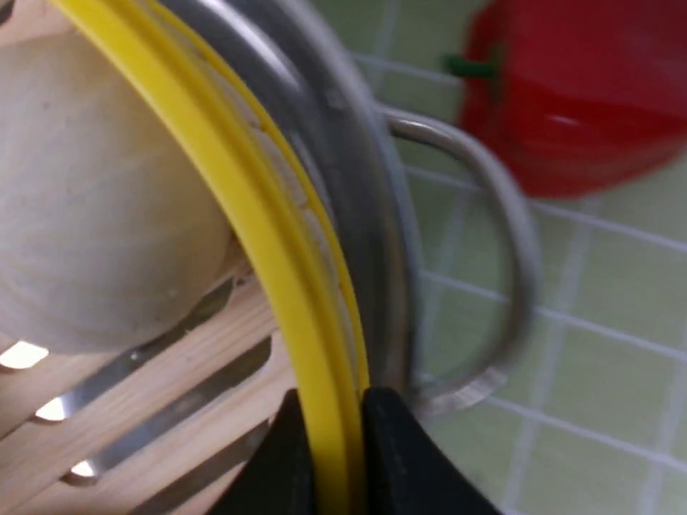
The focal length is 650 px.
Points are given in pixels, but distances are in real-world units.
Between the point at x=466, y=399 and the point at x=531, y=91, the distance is 10 cm.
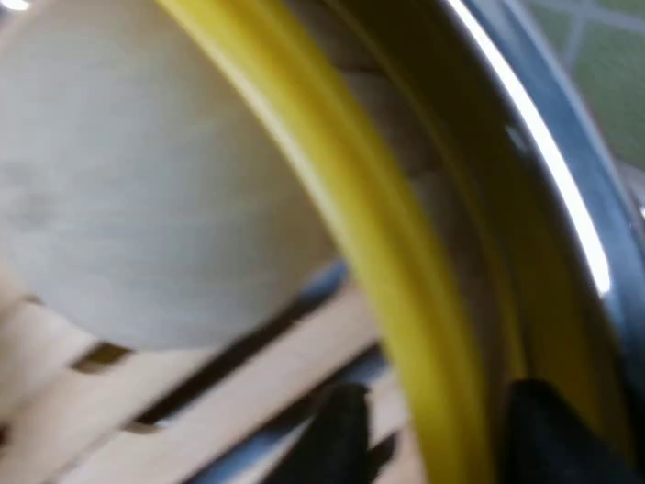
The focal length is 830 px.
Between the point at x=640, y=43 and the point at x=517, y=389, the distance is 9 cm.
